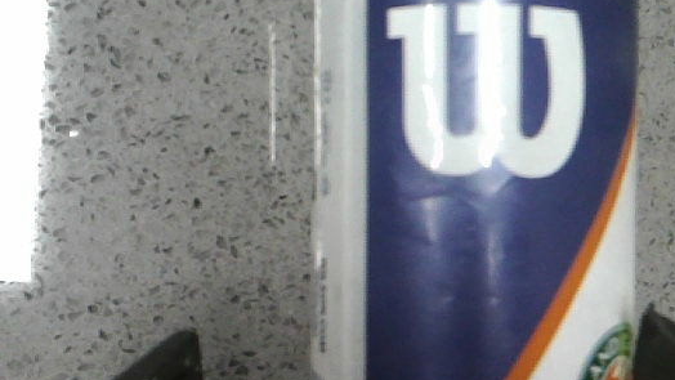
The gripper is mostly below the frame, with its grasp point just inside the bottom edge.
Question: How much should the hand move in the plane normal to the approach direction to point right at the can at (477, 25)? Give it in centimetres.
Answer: 0.8 cm to the right / 6.1 cm up

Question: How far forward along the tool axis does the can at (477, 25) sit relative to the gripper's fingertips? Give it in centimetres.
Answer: 0.9 cm

